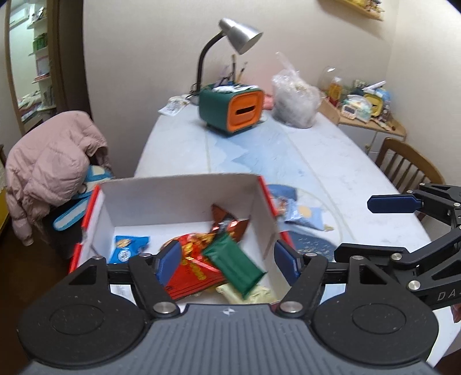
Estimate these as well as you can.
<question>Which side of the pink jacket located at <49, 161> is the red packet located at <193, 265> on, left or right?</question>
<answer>right</answer>
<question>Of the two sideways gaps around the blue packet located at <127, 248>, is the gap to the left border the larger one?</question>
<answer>no</answer>
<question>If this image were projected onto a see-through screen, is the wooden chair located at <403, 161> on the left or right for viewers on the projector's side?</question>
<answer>right</answer>
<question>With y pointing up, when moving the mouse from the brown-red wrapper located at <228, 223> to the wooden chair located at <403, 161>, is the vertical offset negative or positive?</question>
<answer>positive</answer>
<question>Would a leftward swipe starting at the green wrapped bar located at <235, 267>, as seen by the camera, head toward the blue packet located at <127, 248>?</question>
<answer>yes</answer>
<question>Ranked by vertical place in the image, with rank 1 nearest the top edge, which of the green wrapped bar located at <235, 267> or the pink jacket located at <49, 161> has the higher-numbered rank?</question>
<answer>the green wrapped bar</answer>
